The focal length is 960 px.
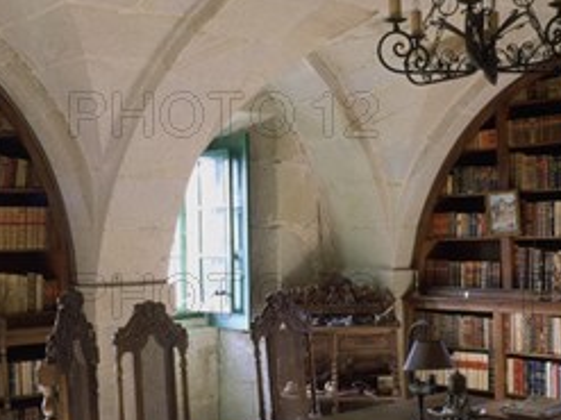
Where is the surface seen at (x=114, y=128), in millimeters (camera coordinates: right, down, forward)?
(-840, -415, 4868)

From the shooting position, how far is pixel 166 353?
397cm

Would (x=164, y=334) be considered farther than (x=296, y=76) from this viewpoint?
No

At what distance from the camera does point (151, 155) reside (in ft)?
16.4

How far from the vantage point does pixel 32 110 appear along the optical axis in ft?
16.4

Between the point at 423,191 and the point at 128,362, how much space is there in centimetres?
246

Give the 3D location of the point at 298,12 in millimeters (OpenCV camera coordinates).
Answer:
(87, -945, 4575)

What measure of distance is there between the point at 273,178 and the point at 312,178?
12.4 inches

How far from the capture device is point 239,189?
689 cm

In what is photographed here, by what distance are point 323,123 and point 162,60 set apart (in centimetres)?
203

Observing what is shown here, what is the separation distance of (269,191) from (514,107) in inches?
72.1

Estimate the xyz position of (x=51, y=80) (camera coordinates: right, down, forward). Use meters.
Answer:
(-1.15, -0.65, 4.83)

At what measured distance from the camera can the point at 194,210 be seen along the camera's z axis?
7.23 metres

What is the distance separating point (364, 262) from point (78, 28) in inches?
124

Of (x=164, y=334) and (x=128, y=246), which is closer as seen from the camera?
(x=164, y=334)

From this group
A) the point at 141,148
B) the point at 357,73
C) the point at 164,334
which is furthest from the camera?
the point at 357,73

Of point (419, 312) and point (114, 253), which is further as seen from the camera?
point (419, 312)

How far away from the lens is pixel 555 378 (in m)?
6.02

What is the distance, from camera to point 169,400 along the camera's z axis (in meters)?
3.97

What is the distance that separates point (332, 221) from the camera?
23.0ft

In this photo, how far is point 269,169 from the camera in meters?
6.98

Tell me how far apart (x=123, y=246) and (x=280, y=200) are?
196 cm

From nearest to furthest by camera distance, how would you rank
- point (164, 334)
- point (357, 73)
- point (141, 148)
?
point (164, 334), point (141, 148), point (357, 73)
